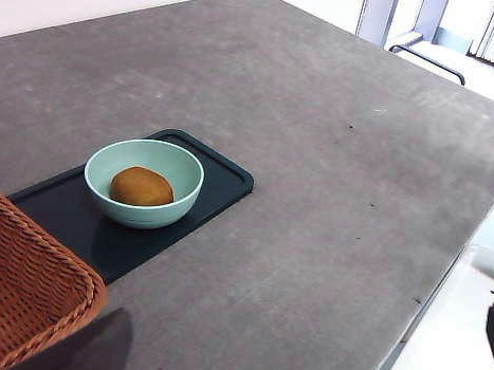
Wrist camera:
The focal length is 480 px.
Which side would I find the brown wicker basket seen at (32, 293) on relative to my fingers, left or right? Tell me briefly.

Left, as far as I can tell.

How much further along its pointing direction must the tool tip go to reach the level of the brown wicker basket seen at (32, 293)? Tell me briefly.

About 10.3 inches, forward only.

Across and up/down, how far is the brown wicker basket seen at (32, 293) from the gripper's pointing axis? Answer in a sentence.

You'd move 9.6 inches left and 5.9 inches down.

